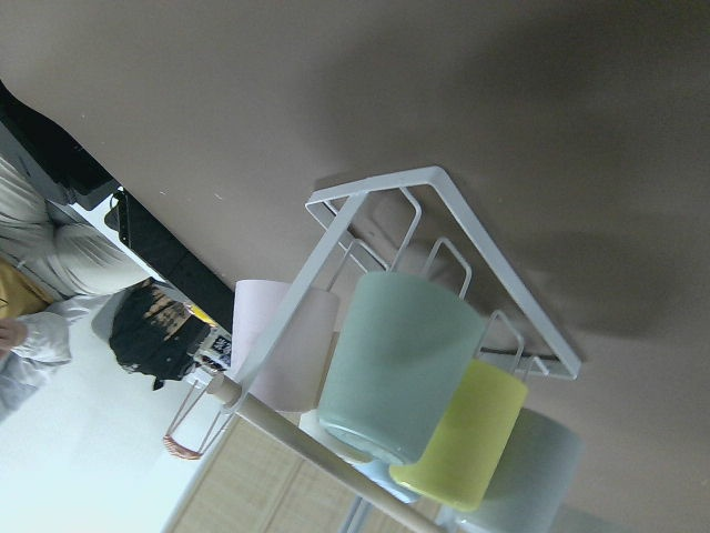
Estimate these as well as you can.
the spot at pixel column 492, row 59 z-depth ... 235 mm
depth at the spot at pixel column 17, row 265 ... 1415 mm
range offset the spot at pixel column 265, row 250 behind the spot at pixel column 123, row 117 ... 86 mm
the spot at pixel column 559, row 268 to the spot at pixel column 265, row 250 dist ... 316 mm
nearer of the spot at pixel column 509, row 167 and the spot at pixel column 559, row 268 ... the spot at pixel column 509, row 167
